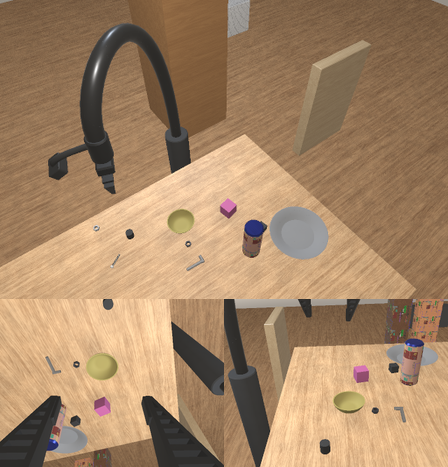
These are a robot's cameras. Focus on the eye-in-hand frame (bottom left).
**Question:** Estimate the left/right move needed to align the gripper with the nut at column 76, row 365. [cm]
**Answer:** 7.7 centimeters to the left.

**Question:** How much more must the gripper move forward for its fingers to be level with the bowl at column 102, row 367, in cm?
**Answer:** 28.6 centimeters.

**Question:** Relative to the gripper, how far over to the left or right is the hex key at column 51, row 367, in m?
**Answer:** 0.143 meters to the left.

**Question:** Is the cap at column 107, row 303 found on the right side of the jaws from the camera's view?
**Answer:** Yes.

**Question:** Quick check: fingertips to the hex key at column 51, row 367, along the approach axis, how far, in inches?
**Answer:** 11.0 inches.

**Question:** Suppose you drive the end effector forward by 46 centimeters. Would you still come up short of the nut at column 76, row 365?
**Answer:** No.

